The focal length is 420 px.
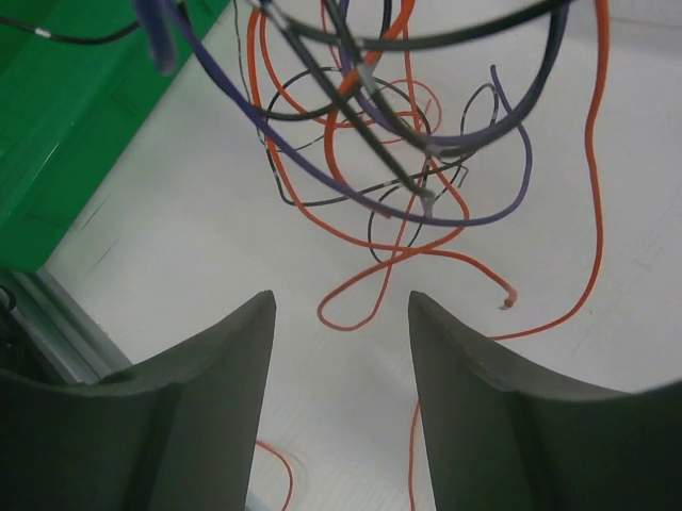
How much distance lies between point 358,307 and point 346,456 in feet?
0.321

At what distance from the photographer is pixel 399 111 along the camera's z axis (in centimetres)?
33.7

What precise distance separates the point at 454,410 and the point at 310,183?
10.37 inches

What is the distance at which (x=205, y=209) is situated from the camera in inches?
13.81

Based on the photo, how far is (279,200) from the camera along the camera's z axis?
33.6 cm

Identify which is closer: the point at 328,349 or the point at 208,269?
the point at 328,349

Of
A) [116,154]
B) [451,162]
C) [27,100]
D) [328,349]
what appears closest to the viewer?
[328,349]

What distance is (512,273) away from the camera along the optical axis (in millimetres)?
278

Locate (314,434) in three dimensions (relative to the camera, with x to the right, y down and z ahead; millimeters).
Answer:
(-18, 116, 276)

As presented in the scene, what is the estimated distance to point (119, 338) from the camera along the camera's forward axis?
0.334 m

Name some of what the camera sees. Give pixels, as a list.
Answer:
- purple strand (472, 221)

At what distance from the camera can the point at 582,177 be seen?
11.29 inches

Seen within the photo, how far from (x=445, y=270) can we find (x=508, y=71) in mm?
171

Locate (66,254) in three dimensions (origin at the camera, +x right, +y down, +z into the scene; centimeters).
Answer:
(-25.0, -0.6, 37.3)

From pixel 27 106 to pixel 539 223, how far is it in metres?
0.528

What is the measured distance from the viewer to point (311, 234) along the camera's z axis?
1.051ft

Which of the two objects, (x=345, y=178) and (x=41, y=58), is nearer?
(x=345, y=178)

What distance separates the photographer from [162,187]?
1.208 ft
